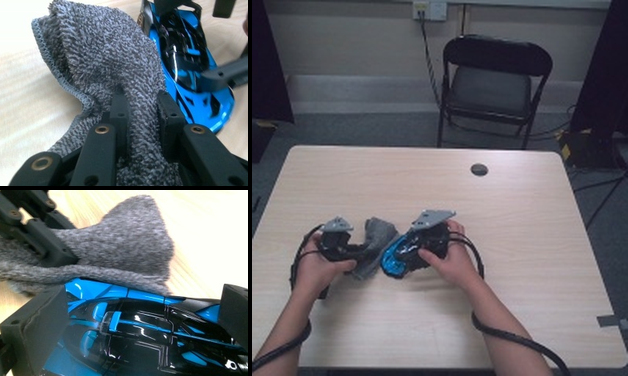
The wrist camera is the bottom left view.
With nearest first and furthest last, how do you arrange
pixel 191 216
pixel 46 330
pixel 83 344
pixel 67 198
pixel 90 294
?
pixel 46 330 → pixel 83 344 → pixel 90 294 → pixel 191 216 → pixel 67 198

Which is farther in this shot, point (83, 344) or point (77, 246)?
point (77, 246)

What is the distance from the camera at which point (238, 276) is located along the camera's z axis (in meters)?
0.147

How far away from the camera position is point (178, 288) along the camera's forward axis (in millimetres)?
142

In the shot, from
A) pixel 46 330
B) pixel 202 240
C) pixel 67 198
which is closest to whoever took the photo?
pixel 46 330

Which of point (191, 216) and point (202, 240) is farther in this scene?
point (191, 216)

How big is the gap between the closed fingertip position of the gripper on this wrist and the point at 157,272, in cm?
2.0

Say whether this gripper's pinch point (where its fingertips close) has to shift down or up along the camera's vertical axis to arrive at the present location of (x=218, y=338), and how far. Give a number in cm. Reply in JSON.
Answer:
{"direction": "down", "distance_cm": 2.0}

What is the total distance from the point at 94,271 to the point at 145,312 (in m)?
0.046

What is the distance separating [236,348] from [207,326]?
1.5 cm

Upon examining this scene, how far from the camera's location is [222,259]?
161 millimetres

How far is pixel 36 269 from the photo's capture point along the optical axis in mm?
121

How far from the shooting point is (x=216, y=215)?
21.1 cm

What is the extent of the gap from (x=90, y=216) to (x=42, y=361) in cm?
19.3

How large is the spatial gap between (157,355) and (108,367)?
2.5 cm

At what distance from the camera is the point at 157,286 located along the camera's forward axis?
11.5 cm

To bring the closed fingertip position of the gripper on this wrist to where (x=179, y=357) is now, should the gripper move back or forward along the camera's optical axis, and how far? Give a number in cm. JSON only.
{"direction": "back", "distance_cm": 3.3}

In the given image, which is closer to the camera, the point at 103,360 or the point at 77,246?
the point at 103,360

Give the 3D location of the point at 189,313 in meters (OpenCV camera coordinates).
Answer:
(0.038, 0.018, 0.097)

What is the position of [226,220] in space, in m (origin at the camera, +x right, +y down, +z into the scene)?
(0.127, -0.077, 0.203)

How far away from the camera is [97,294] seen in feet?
0.370

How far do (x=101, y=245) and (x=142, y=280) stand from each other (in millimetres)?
37

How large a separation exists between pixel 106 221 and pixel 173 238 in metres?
0.092

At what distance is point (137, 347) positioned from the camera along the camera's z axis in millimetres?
82

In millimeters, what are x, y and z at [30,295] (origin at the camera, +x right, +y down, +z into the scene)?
(-78, 11, 142)

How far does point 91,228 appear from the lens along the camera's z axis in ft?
0.388

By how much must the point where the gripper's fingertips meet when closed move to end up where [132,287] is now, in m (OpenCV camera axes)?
(-0.006, -0.003, 0.004)
